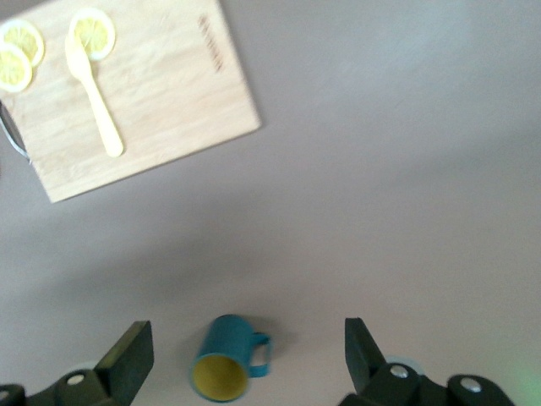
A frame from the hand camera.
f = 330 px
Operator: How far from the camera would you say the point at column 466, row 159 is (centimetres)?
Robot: 43.8 cm
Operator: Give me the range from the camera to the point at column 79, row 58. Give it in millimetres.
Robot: 412 mm
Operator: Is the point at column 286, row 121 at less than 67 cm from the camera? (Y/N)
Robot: Y
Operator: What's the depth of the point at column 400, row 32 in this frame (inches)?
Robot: 15.9 in
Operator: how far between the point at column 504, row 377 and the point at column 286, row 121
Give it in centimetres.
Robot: 52.8 cm
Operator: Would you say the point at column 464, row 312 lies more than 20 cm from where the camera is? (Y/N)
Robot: Y
